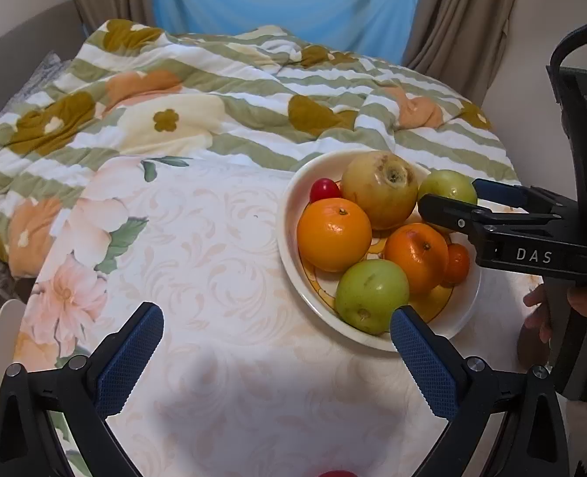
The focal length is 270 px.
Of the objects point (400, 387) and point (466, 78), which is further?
point (466, 78)

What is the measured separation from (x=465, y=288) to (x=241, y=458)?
0.233 m

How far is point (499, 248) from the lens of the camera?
0.110 meters

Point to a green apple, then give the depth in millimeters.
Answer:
[372, 296], 167 millimeters

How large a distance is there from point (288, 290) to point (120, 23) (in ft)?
3.609

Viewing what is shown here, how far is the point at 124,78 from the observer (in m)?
0.572

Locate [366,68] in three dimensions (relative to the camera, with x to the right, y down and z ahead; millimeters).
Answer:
(280, -627, 831)

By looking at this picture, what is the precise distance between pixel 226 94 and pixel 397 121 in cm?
47.8

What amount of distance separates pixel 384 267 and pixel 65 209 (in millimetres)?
620

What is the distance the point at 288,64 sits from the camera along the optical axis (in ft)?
2.703

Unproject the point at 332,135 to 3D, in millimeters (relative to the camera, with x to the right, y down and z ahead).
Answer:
(84, -218, 540)

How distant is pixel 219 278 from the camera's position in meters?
0.214

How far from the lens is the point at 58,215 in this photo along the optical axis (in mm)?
425

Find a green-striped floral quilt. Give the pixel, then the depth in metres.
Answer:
(193, 105), 0.563 metres

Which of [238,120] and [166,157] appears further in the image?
[238,120]

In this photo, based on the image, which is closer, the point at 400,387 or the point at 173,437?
the point at 173,437

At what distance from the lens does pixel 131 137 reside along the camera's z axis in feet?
1.725

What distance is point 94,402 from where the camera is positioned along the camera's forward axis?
50 millimetres

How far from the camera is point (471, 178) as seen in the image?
23.05 inches

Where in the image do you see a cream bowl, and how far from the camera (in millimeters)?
(287, 232), 207 millimeters
